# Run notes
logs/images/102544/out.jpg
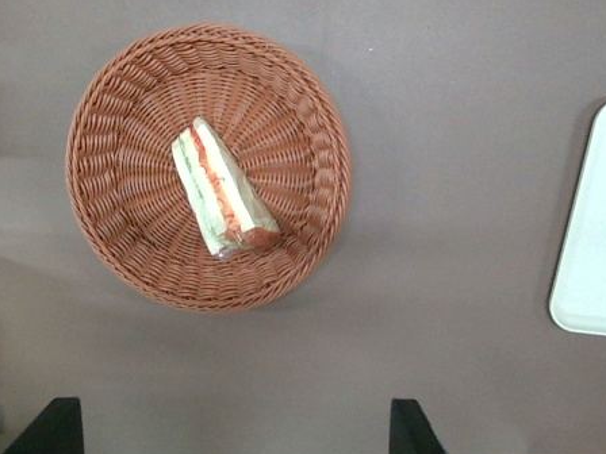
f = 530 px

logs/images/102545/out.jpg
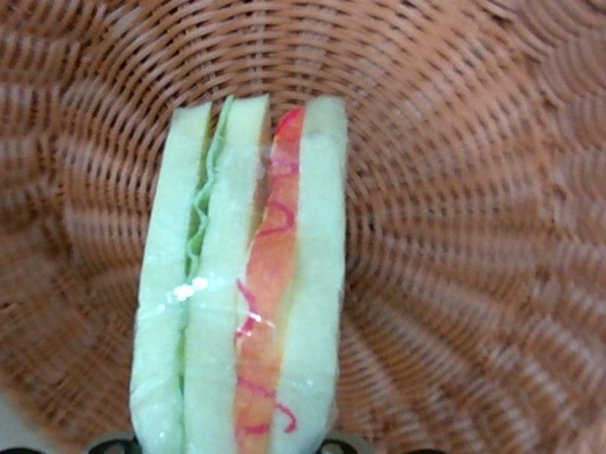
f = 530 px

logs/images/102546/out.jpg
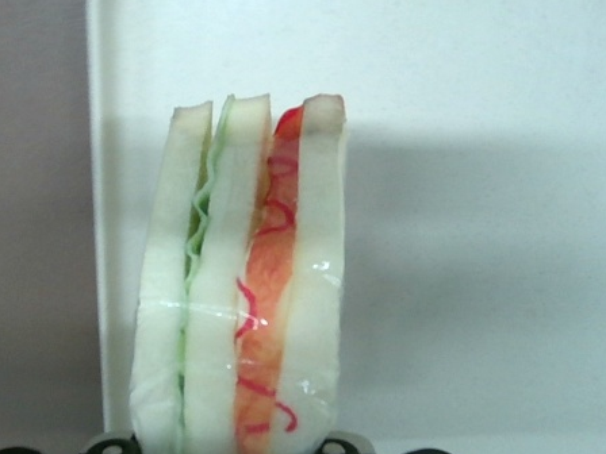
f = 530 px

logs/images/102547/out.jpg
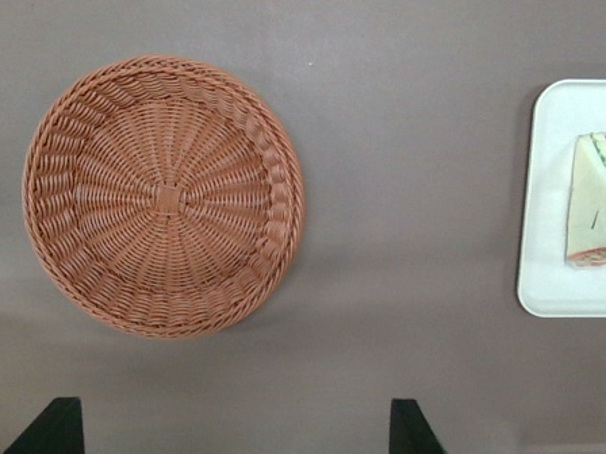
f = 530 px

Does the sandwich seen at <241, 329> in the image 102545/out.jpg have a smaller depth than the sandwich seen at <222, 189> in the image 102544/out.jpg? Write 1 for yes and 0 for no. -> 1
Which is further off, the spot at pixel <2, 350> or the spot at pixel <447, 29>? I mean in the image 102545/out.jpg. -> The spot at pixel <2, 350>.
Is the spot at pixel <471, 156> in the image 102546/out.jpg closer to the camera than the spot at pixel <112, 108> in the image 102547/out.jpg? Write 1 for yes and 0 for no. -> 1
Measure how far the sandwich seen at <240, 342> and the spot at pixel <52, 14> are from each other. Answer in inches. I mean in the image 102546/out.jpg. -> 6.1 inches.
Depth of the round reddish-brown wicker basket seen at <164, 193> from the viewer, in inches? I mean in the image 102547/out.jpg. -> 22.5 inches.
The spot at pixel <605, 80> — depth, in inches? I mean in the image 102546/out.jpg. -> 8.3 inches.
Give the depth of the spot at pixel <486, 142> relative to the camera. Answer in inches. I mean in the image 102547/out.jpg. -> 23.2 inches.
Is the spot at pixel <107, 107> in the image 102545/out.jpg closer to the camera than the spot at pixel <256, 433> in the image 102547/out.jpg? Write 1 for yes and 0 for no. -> 1
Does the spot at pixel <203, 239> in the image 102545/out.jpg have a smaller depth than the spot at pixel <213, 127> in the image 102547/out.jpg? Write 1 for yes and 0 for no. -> 1
